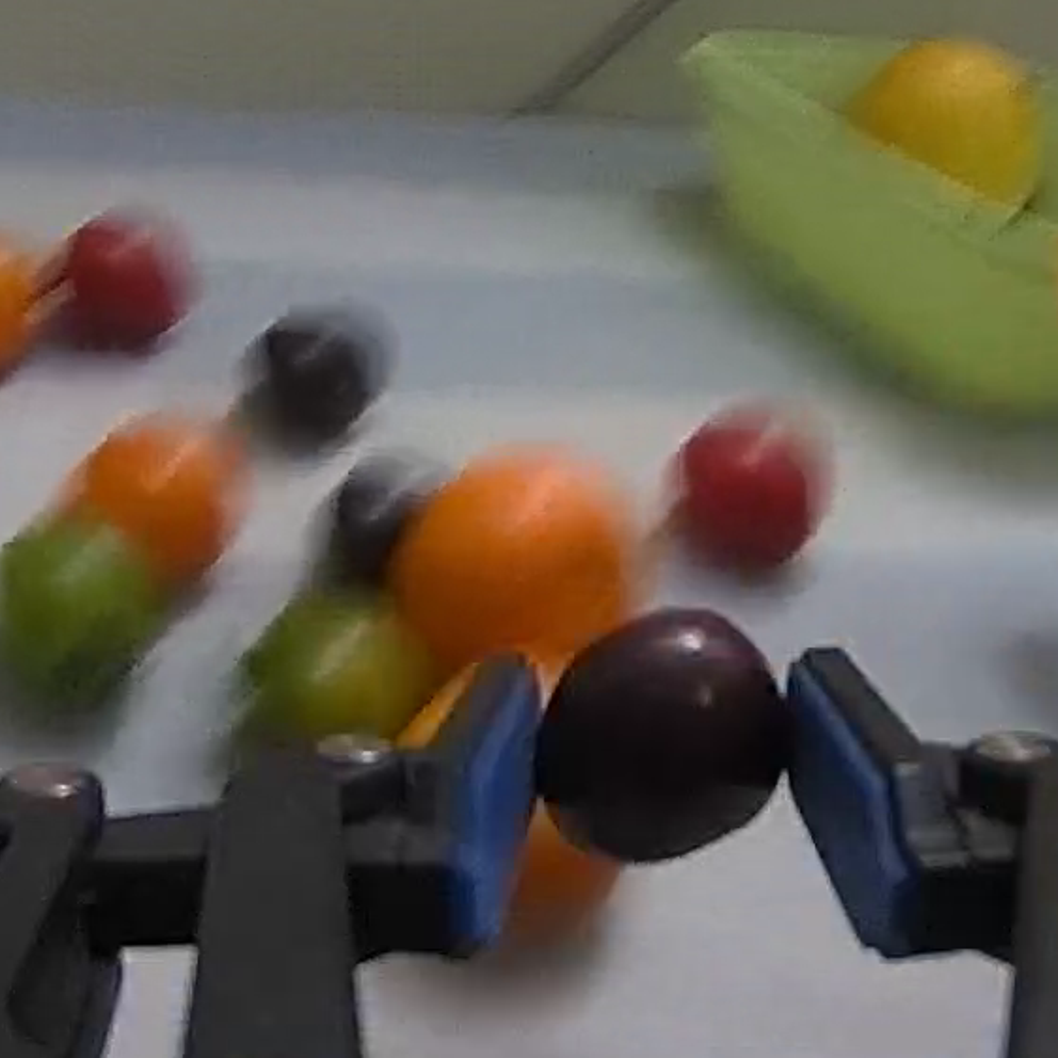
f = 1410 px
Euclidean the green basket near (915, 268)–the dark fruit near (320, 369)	0.152 m.
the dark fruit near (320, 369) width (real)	0.027 m.
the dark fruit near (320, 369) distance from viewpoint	0.275 m.
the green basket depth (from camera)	0.349 m.
